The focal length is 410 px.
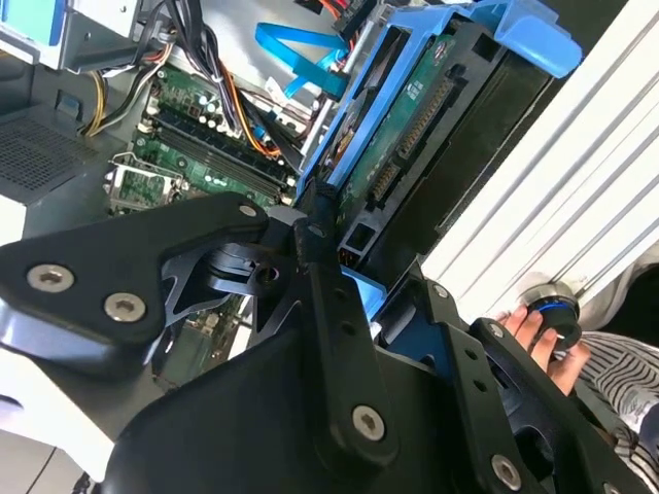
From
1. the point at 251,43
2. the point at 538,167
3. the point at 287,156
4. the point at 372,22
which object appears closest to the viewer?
the point at 372,22

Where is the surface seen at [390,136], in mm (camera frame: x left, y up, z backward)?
(-20, 34, -127)

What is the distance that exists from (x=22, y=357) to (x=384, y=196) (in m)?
0.10

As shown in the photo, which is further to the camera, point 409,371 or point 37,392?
point 409,371

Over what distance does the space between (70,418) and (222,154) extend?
0.36m

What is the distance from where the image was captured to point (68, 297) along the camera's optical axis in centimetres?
6.5

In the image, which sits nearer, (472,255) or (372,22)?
(372,22)

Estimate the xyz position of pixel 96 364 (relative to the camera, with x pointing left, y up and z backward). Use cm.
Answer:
(3.7, -1.9, -6.4)

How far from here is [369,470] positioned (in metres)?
0.06

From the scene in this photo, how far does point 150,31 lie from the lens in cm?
29.3

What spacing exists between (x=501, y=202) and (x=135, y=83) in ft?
1.25

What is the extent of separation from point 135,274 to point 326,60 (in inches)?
10.83

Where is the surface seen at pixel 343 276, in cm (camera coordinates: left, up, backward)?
(-0.4, -0.8, -10.1)

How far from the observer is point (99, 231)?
0.264ft

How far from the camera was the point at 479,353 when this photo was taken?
3.89 inches

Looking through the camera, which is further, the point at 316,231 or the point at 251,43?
the point at 251,43

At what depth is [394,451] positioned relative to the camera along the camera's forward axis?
6.3 cm

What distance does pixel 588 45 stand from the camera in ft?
0.66

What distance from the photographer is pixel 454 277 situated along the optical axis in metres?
0.48

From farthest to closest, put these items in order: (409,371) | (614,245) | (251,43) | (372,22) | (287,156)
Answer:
(614,245) > (251,43) > (287,156) > (372,22) > (409,371)

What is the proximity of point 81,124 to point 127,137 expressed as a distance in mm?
43

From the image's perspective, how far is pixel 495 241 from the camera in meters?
0.46

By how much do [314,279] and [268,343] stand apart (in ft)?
0.06
